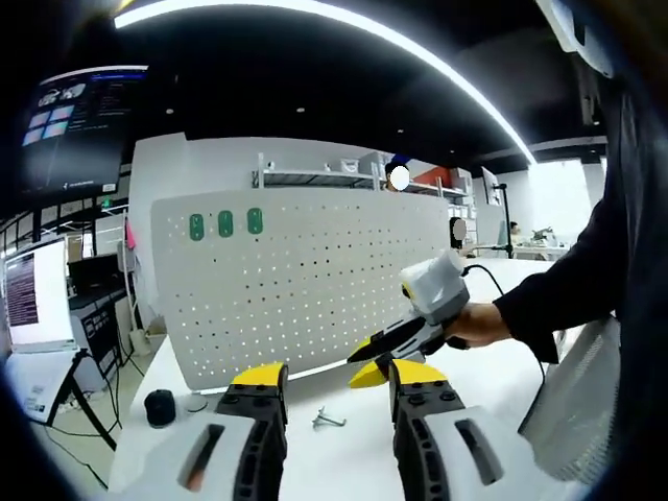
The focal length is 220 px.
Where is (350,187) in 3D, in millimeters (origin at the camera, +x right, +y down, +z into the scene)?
(210, -1088, 3218)

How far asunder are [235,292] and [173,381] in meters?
0.29

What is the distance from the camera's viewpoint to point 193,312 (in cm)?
31.5

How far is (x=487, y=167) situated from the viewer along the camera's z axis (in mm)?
4351

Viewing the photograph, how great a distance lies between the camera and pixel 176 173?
2.11 meters

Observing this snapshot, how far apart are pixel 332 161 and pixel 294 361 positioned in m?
3.27

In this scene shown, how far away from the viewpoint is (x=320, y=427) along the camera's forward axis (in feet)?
0.86

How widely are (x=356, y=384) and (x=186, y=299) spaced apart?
30.1 centimetres

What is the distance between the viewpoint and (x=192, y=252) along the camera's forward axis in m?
0.31

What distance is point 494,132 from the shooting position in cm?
286.0

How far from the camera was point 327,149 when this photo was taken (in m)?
3.15

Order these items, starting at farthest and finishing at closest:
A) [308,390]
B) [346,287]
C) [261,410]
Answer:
[346,287], [308,390], [261,410]

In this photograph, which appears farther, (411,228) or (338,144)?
(338,144)

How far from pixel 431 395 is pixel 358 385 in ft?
0.68

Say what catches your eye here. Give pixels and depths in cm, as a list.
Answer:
- pegboard (303,292): 40.3 cm
- hook (328,420): 27.6 cm

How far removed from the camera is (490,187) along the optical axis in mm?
1665

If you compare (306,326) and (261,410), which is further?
(306,326)

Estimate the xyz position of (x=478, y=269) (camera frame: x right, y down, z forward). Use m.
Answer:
(0.938, 0.069, 1.238)
